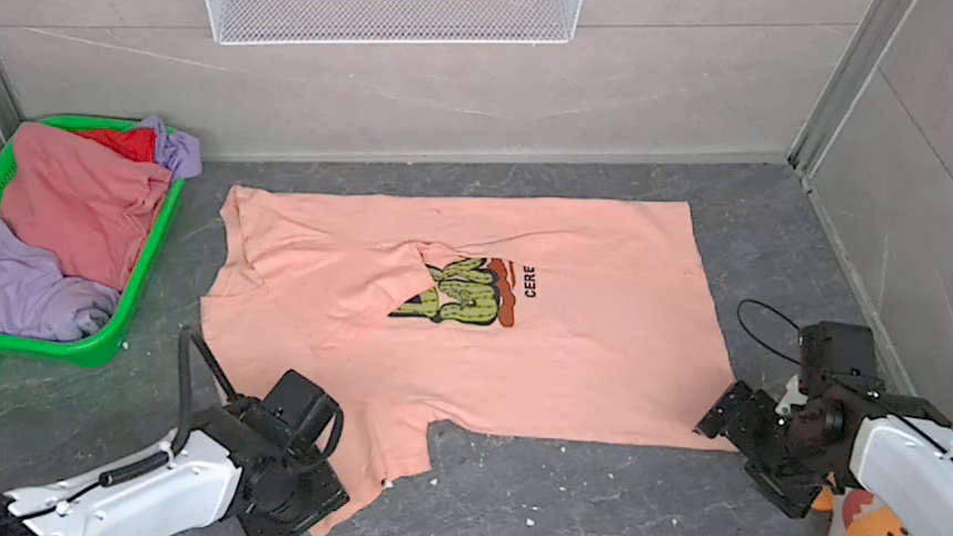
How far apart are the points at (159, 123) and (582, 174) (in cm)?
61.9
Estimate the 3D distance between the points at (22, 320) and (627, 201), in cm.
83.1
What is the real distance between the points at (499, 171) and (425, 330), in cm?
31.0
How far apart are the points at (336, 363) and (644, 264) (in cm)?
44.6
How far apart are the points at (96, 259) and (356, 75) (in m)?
0.43
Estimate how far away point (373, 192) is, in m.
1.19
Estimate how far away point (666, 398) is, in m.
0.98
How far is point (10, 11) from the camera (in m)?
1.08
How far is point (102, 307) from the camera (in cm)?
99.4
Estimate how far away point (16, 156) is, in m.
1.10
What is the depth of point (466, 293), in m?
1.08
